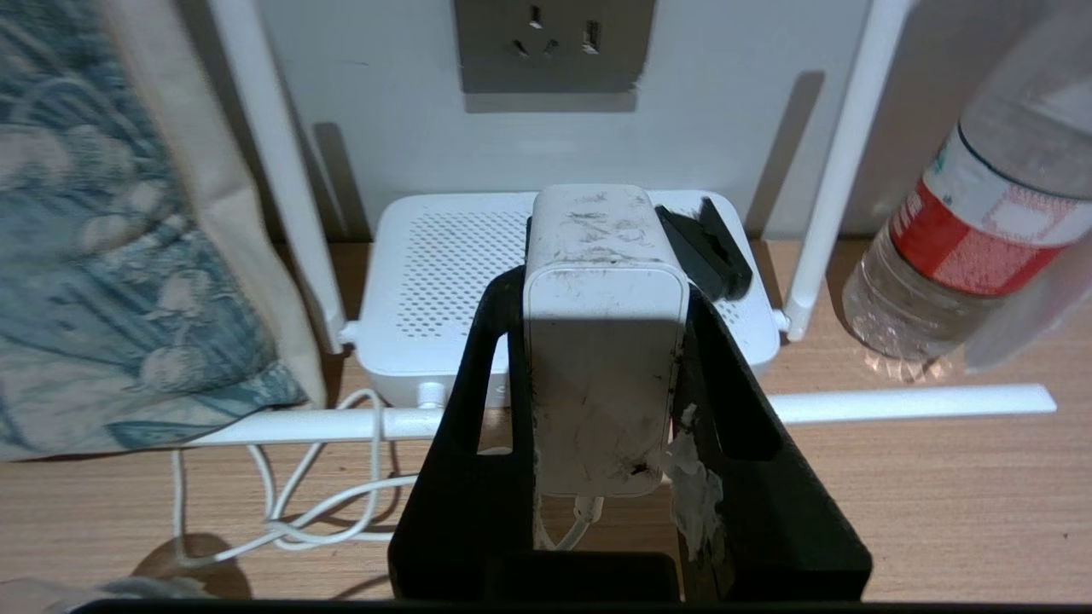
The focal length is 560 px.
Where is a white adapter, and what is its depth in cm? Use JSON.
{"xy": [593, 359], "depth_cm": 11.4}
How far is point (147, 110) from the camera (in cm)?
17.6
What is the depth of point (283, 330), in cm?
24.6
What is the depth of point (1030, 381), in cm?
30.6
